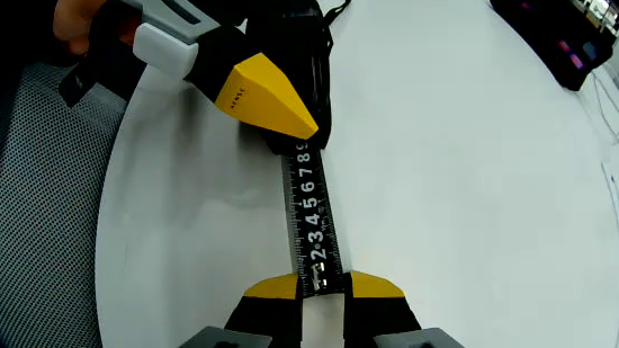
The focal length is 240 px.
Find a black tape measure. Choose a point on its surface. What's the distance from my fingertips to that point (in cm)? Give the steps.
Where the fingertips would meet: at (331, 264), depth ≈ 12.5 cm
Black tape measure: at (311, 222), depth ≈ 11.8 cm
Forward = object depth - fingertip depth = 11.8 - 12.5 = -0.7 cm
Right of the fingertips ≈ -1.1 cm
Down from the fingertips ≈ -2.8 cm
Distance = √(forward² + right² + down²) = √((-0.7)² + (-1.1)² + (-2.8)²) = 3.1 cm
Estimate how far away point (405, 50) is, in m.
0.214
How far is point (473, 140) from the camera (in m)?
0.165
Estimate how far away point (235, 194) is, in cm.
15.0
